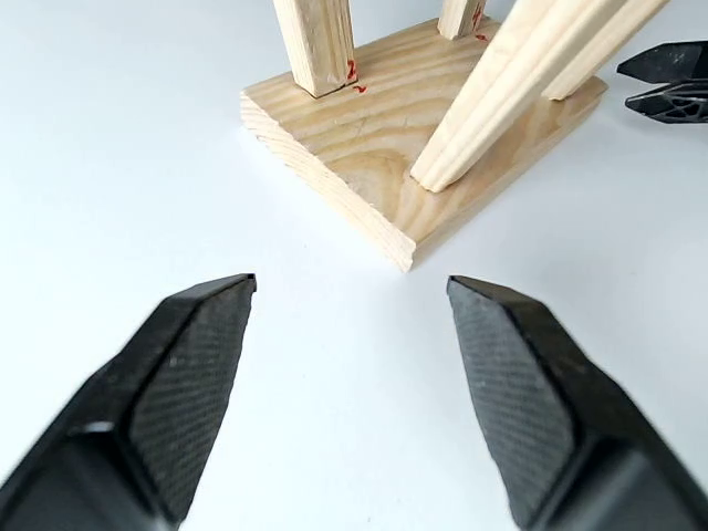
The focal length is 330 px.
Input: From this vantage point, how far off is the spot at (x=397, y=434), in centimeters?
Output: 14.2 centimeters
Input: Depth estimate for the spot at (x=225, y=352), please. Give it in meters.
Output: 0.081 meters
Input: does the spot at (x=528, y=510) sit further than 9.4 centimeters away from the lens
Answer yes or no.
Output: No
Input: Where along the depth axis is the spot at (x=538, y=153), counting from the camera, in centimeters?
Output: 22.6 centimeters
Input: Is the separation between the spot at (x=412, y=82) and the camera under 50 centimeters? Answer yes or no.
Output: Yes
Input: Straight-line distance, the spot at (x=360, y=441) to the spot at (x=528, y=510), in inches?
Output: 3.4 inches
